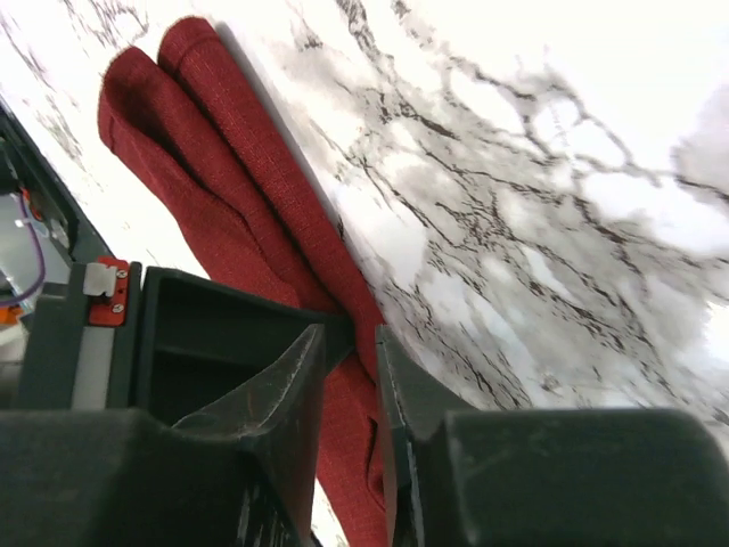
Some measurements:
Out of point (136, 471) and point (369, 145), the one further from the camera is point (369, 145).
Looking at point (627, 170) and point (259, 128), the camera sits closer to point (627, 170).
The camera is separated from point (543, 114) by 4 in.
